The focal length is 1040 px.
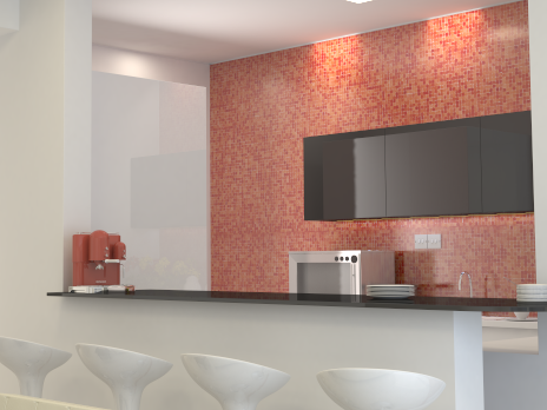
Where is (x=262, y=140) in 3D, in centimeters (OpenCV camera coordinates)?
(-10, -56, 908)

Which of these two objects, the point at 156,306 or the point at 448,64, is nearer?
the point at 156,306

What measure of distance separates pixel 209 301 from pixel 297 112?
4252mm

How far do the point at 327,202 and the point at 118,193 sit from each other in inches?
88.9

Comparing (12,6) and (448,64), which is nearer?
(12,6)

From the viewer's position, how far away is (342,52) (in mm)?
8486

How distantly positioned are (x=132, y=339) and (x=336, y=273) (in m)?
2.80

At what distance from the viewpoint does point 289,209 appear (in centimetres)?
883

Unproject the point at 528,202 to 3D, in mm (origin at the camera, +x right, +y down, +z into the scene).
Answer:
(1658, -22, 6889)

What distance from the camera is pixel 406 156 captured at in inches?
298

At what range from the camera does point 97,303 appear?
5526 millimetres

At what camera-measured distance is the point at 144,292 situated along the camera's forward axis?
5.54m

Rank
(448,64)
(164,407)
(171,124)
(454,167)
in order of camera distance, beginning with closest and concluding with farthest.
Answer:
1. (164,407)
2. (171,124)
3. (454,167)
4. (448,64)

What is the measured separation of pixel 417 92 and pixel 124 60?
2.57 meters

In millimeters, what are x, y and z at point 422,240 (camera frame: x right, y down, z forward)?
(1110, 266, 7875)

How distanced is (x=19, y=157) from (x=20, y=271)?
2.21ft

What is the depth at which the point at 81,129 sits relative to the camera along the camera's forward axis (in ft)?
19.3

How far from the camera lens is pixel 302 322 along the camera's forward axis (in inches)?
178

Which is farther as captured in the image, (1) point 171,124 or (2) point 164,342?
(1) point 171,124

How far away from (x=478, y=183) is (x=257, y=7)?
199 centimetres

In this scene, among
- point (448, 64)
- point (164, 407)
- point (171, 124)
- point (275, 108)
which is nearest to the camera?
point (164, 407)

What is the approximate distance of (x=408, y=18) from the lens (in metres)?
7.90

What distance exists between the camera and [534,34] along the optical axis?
449 centimetres
